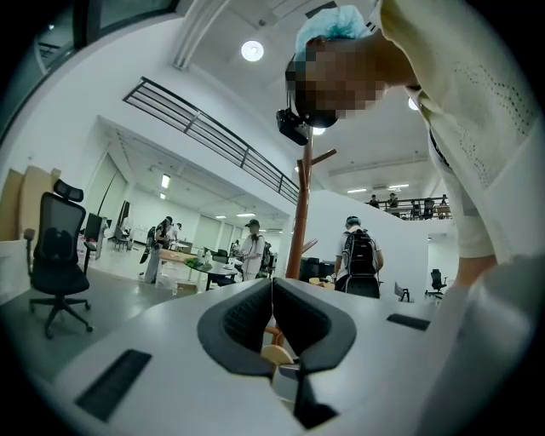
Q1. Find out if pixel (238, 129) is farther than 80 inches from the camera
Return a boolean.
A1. true

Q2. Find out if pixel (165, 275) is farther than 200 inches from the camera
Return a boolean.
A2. false

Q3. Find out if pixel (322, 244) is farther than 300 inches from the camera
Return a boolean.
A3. false

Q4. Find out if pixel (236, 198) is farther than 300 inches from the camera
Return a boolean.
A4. false

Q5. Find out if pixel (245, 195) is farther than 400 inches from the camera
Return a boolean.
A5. false

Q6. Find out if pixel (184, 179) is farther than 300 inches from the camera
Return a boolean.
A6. false

